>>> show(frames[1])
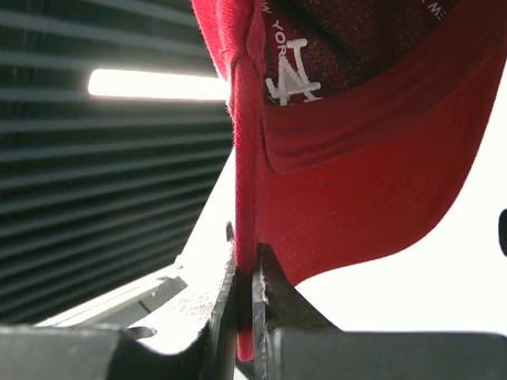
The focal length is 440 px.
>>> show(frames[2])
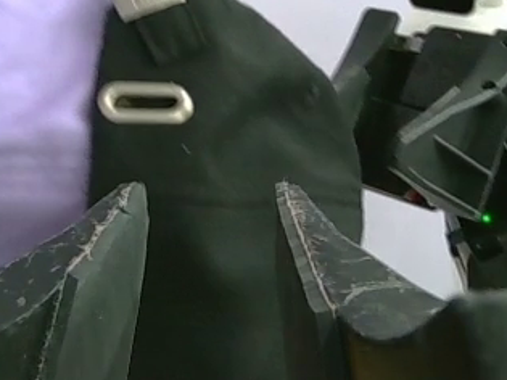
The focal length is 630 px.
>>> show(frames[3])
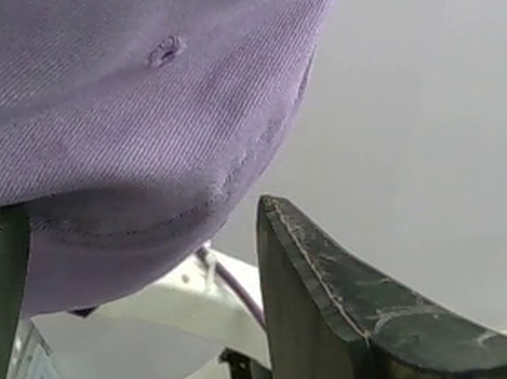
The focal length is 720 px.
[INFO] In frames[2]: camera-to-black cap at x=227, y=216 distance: 17 cm.
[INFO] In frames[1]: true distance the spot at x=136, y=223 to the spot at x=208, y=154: 75 cm.
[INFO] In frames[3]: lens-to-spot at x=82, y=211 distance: 15 cm.
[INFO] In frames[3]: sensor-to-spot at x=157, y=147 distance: 14 cm.
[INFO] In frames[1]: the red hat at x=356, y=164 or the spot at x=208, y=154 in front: The red hat at x=356, y=164.
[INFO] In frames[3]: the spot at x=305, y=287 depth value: 10 cm.
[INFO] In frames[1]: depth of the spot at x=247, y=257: 12 cm.
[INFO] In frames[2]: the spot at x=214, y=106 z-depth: 18 cm.
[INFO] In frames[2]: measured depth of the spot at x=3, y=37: 16 cm.
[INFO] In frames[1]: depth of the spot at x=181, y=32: 246 cm.
